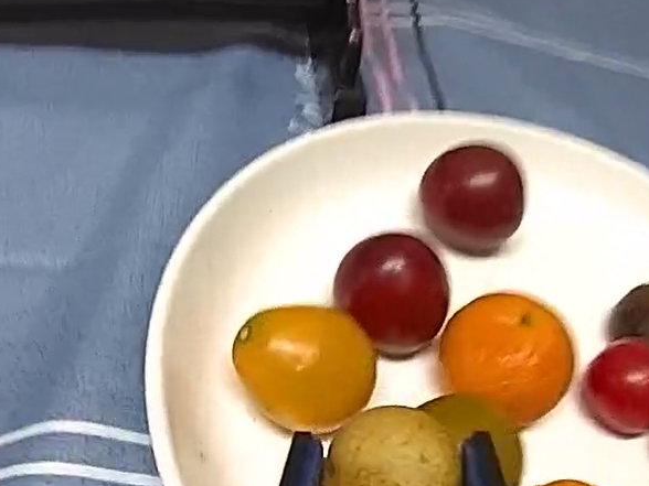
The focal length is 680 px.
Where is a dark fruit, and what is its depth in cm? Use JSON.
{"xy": [475, 196], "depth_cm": 25.0}
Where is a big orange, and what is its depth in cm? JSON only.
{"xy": [506, 345], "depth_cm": 20.2}
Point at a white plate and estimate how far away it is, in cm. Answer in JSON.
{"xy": [604, 226], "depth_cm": 29.1}
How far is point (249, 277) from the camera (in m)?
0.224
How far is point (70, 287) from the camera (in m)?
0.226
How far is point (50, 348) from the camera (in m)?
0.206
